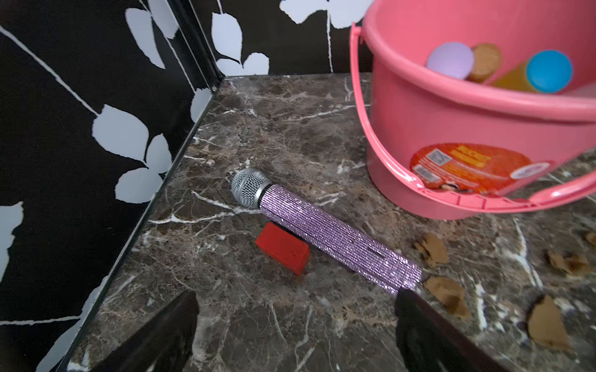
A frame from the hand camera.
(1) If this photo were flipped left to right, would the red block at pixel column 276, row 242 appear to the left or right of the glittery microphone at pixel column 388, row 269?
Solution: right
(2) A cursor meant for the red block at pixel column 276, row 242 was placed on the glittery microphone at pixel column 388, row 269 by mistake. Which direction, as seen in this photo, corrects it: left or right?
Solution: left
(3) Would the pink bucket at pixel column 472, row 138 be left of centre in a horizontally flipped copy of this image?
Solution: yes
